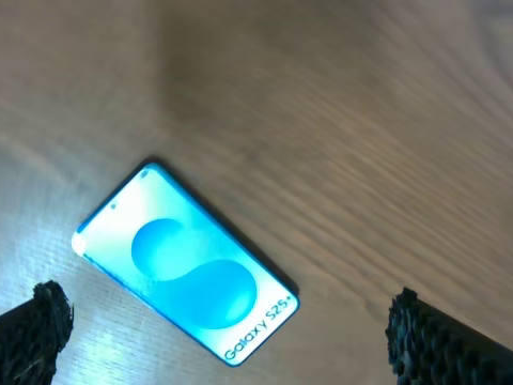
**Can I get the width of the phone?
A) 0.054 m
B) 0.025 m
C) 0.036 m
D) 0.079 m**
D

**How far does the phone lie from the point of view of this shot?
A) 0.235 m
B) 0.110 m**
A

